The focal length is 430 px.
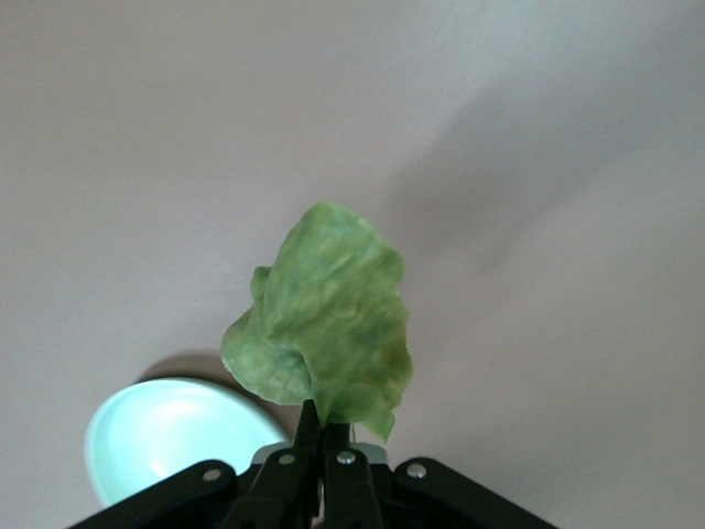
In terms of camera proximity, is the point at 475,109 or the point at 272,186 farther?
the point at 272,186

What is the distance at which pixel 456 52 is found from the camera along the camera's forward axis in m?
0.254

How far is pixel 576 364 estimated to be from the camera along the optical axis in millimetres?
301

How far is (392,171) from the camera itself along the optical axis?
0.922 ft

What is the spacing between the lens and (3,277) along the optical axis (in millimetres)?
359

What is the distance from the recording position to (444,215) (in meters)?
0.285

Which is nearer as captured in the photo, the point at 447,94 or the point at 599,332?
the point at 447,94

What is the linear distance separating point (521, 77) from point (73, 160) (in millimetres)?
319

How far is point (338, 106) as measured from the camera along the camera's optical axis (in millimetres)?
274

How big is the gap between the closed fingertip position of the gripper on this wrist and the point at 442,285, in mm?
160

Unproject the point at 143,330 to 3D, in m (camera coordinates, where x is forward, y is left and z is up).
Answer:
(0.352, 0.175, -0.053)

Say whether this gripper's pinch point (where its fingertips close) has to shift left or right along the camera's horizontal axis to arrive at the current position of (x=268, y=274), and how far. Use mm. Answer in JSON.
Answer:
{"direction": "left", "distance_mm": 21}

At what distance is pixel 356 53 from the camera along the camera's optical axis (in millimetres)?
263

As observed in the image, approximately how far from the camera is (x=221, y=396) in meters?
0.345

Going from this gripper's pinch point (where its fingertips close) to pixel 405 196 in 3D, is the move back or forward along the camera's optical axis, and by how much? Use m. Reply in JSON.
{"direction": "forward", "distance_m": 0.121}

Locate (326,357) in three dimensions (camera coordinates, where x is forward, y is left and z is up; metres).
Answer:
(0.143, 0.010, -0.031)

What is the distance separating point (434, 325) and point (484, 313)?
0.118ft

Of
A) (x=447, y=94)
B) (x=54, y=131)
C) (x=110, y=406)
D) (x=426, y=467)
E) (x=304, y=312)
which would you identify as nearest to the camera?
(x=426, y=467)

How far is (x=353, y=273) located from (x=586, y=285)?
20.7 cm

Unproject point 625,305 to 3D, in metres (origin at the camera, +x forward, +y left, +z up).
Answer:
(0.283, -0.181, -0.027)

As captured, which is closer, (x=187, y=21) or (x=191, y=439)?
(x=187, y=21)

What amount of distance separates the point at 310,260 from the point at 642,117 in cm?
22.8

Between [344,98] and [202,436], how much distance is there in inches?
11.68

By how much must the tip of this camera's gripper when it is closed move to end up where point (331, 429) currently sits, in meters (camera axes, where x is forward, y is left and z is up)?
(-0.027, -0.003, 0.007)

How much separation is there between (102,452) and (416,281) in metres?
0.323

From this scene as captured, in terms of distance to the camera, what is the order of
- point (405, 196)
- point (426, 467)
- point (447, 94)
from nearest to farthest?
point (426, 467) → point (447, 94) → point (405, 196)

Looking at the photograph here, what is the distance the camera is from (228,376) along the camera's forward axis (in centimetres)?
35.3
